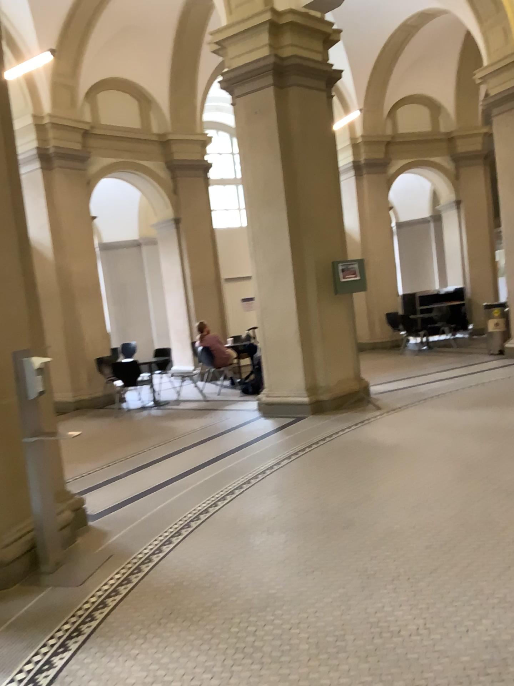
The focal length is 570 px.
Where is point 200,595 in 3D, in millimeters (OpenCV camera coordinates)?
(-295, 1305, 2947)

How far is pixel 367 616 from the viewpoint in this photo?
2582 millimetres

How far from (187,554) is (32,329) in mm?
1828

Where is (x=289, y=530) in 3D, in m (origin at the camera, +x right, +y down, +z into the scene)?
(0.20, 1.19, 3.61)

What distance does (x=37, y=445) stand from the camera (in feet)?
11.3

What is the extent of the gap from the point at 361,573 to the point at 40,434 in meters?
2.15

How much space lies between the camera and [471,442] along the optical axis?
499 centimetres

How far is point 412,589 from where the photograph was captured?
109 inches

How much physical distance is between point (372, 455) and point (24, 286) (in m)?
3.10

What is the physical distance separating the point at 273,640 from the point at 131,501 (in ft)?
7.45

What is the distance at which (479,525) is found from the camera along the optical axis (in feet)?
11.1

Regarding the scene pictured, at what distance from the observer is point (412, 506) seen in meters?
3.77

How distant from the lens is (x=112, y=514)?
425 centimetres

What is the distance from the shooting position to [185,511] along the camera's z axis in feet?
13.6

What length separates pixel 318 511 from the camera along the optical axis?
386cm

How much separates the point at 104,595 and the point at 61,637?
0.38 meters

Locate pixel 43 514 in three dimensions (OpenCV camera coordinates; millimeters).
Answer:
(-1290, 1039, 3434)
